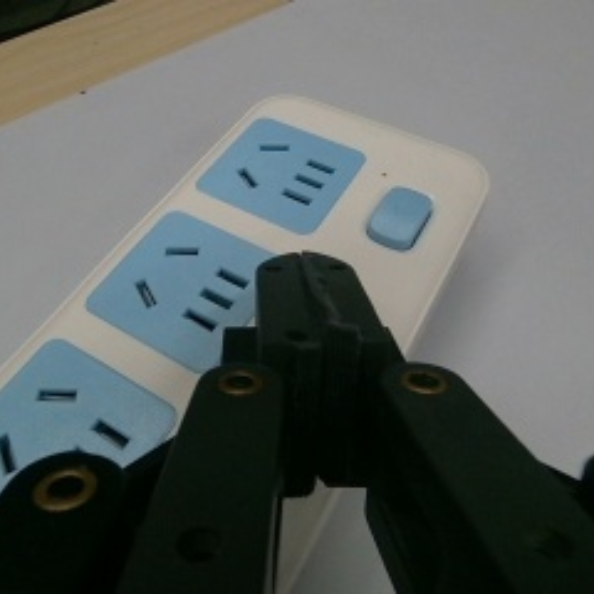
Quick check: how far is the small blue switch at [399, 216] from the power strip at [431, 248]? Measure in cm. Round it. 1 cm.
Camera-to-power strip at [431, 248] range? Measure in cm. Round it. 13 cm.
